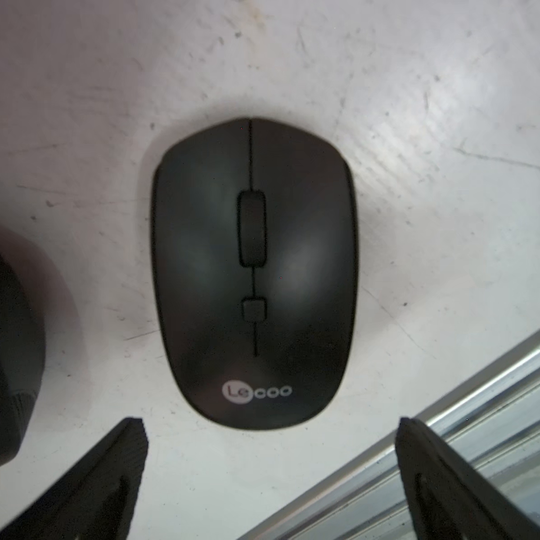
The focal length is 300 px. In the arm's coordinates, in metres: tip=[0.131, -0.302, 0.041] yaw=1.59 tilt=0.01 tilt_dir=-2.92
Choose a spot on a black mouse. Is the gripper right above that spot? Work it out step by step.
Black mouse: at (254, 216)
Going straight down, the gripper lands at: (269, 430)
Gap right in the picture ≈ -0.004 m
Gap up in the picture ≈ 0.064 m
Picture right, in the arm's axes = (cos(yaw), sin(yaw)) = (cos(1.59), sin(1.59)) = (-0.019, 1.000)
Picture up, in the arm's axes = (-sin(yaw), cos(yaw)) = (-1.000, -0.019)
Move = gap right * picture right + gap up * picture up = -0.004 * (-0.019, 1.000) + 0.064 * (-1.000, -0.019) = (-0.064, -0.005) m
Target = tip + move = (0.131, -0.302) + (-0.064, -0.005) = (0.067, -0.307) m
Length of the move = sqrt((-0.064)^2 + (-0.005)^2) = 0.064 m
Lined up (within 0.02 m)? 0.064 >= 0.02, so no
